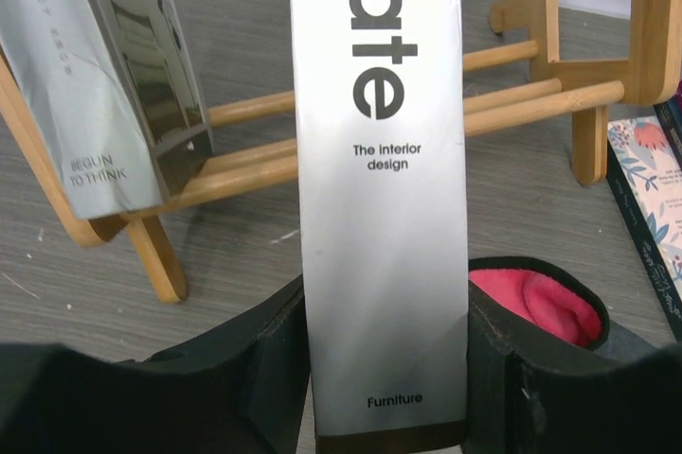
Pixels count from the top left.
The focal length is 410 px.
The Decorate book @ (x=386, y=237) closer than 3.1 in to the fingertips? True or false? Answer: True.
